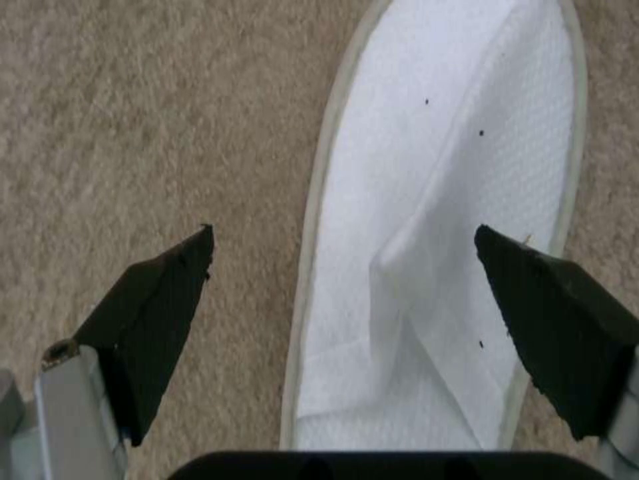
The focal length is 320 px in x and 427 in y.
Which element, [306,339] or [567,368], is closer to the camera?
[567,368]

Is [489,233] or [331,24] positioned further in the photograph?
[331,24]

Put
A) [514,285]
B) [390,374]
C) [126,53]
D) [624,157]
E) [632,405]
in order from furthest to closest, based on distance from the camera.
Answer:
[126,53], [624,157], [390,374], [514,285], [632,405]

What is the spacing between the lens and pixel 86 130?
0.553ft

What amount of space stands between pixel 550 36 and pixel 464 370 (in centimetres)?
11.4

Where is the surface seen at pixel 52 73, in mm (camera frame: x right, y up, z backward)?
(-148, 68, -174)

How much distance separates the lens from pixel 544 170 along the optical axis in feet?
0.460

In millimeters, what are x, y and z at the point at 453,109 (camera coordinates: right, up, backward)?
(56, 41, -133)

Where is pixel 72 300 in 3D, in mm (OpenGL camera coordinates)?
(-124, -24, -158)

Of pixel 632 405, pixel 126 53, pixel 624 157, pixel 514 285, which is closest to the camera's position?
pixel 632 405

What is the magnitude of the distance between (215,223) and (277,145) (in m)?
0.042

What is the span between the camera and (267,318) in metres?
0.150

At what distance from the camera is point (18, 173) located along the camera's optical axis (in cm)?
16.8

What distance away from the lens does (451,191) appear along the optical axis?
5.14 inches

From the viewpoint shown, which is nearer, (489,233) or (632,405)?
(632,405)

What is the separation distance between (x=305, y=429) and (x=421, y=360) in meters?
0.052

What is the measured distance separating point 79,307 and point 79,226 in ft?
0.102

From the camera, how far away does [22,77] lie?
175 millimetres

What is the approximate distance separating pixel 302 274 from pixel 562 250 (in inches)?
4.73

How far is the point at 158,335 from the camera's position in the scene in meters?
0.082

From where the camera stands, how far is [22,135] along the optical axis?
0.170 meters

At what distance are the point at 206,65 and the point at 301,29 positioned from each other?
5.2 cm

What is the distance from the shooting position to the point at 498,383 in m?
0.131
